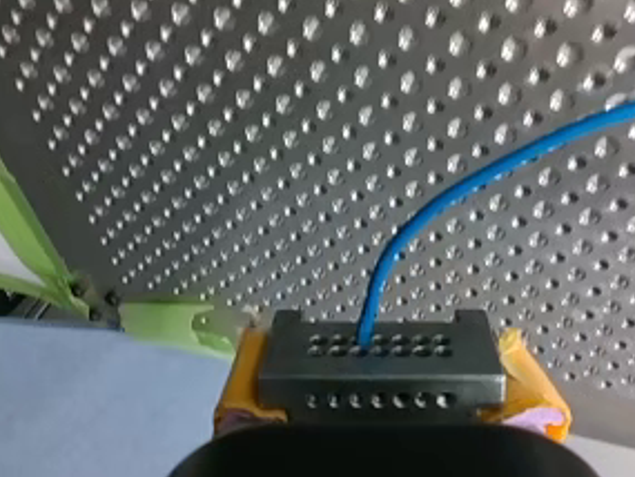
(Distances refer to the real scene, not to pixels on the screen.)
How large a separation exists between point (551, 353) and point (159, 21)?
265 mm

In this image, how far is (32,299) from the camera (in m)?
1.16

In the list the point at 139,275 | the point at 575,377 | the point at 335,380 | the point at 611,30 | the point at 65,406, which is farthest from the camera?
the point at 65,406

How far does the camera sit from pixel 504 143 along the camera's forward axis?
11.01 inches

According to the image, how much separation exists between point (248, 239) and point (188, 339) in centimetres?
14.5

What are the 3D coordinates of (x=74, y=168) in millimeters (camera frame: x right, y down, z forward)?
(-140, -41, 405)

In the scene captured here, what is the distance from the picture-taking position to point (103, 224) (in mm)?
439

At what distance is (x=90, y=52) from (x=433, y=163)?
0.560ft

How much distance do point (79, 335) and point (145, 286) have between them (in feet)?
0.38

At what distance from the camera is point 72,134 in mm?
382

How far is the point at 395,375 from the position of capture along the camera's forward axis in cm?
10.6

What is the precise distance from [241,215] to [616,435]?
10.61 inches

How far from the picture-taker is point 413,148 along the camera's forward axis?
0.30m

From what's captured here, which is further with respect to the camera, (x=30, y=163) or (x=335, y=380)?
(x=30, y=163)

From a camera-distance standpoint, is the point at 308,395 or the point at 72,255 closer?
the point at 308,395

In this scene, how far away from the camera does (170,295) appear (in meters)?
0.48

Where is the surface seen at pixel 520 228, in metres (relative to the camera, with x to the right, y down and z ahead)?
(0.096, -0.005, 0.311)

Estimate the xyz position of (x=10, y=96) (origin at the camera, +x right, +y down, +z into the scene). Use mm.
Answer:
(-164, -76, 377)

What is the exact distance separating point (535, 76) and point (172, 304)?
12.37 inches

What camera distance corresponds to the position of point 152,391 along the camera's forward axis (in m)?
0.59

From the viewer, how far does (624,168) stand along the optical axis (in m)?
0.27

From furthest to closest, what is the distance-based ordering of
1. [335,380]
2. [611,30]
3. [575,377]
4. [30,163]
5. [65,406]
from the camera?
[65,406]
[30,163]
[575,377]
[611,30]
[335,380]

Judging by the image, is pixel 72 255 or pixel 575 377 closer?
pixel 575 377
